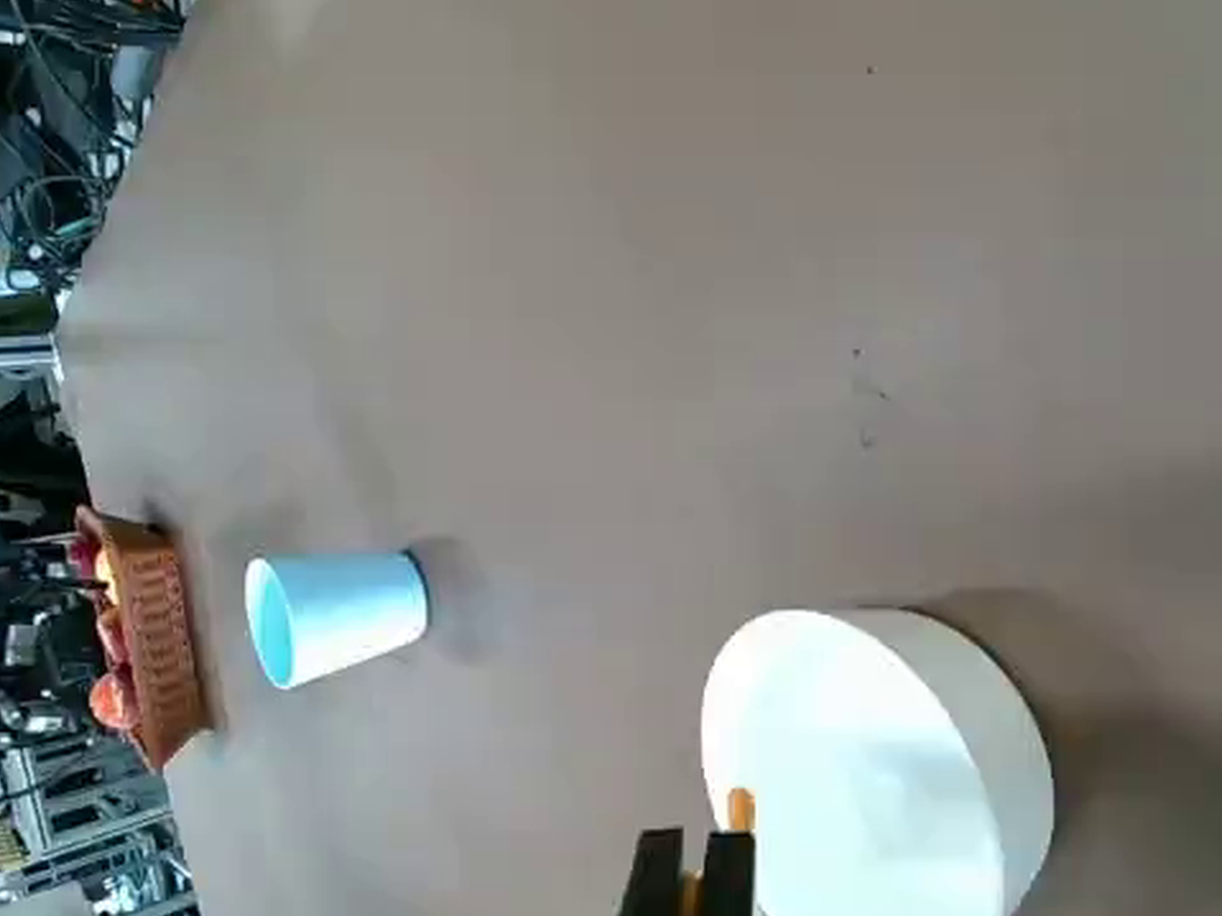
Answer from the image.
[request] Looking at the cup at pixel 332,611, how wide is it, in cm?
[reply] 6.5 centimeters
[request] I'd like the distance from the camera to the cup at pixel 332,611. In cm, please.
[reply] 54.6 centimeters
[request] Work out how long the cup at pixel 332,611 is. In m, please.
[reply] 0.101 meters
